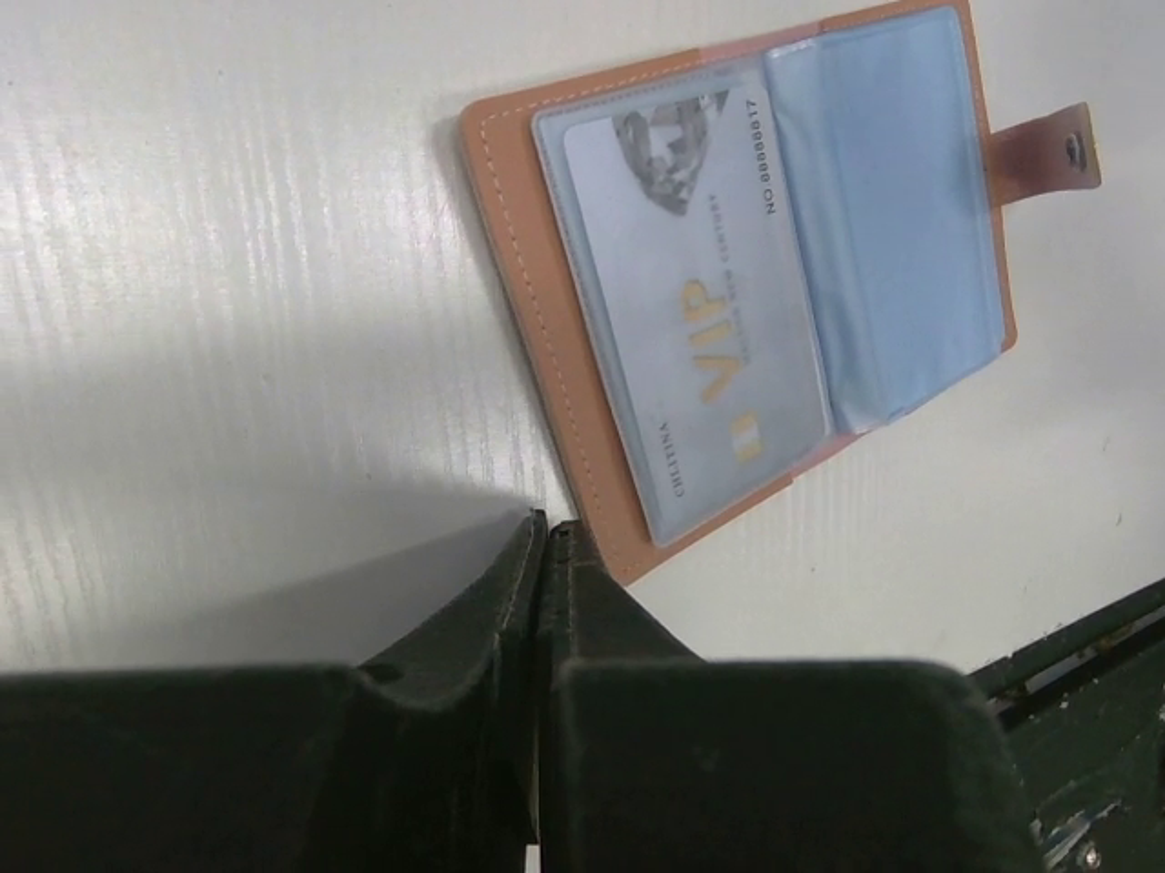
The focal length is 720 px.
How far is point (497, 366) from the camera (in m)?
0.14
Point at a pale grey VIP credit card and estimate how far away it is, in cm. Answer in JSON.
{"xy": [665, 173], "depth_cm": 14.6}
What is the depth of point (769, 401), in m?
0.17
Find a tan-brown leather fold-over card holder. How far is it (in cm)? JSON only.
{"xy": [747, 235], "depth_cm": 15.9}
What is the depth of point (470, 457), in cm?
14.2
